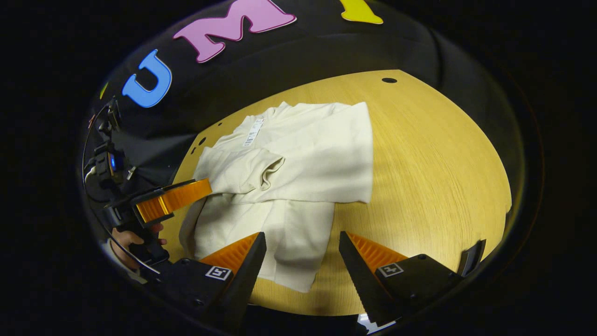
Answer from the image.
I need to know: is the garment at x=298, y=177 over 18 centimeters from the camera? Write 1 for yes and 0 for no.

1

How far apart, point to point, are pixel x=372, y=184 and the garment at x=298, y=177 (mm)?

116 millimeters

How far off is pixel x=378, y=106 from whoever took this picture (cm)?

28.8 centimeters

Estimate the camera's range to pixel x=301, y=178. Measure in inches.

9.3 inches

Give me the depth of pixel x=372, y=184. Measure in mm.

197 millimeters

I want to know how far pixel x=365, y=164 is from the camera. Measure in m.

0.203 meters

